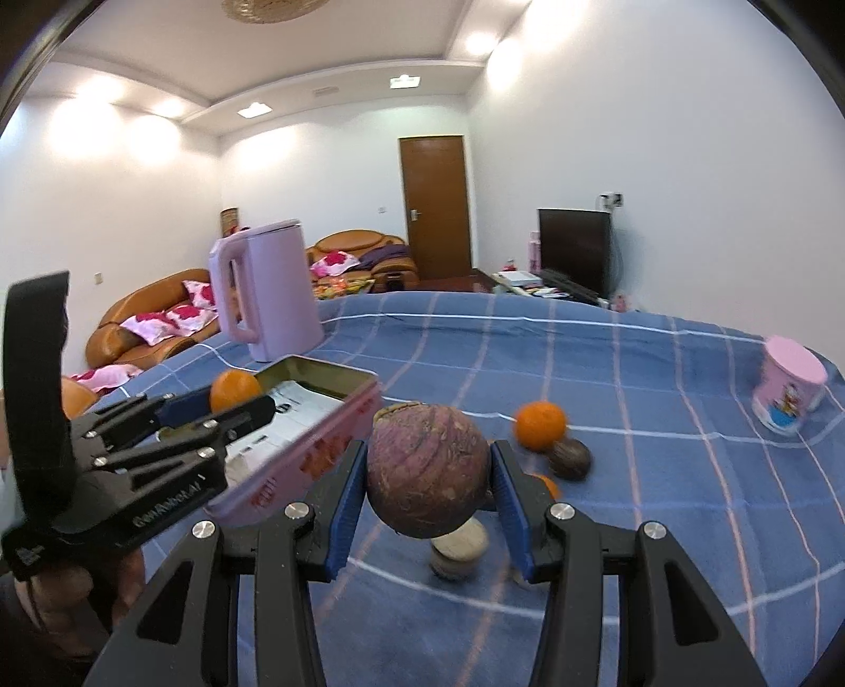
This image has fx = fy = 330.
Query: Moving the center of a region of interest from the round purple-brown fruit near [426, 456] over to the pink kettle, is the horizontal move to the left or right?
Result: Left
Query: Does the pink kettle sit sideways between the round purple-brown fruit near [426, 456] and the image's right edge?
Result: No
